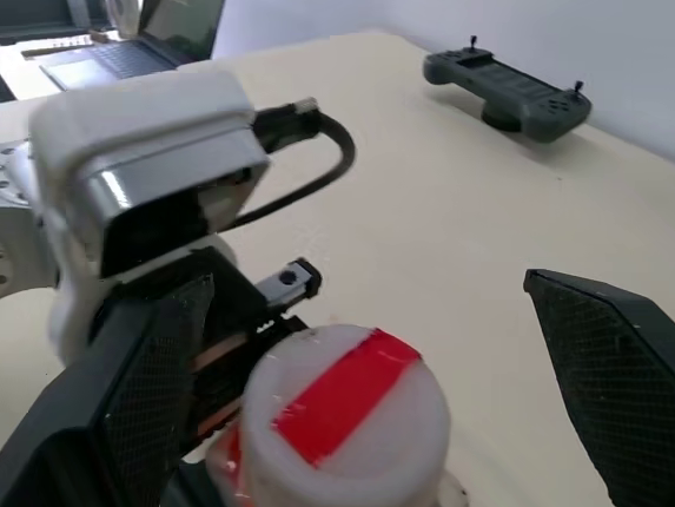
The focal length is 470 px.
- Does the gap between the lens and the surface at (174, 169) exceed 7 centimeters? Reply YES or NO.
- YES
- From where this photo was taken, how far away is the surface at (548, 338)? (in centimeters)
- The surface at (548, 338) has a depth from the camera of 10 centimeters.
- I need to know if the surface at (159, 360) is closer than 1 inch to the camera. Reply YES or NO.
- NO
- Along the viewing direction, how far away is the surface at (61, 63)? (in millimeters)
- The surface at (61, 63) has a depth from the camera of 1019 millimeters.
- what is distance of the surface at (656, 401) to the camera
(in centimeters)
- Looking through the camera, the surface at (656, 401) is about 7 centimeters away.
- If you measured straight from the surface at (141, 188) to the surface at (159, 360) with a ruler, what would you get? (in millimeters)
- Going straight from the surface at (141, 188) to the surface at (159, 360) covers 40 millimeters.
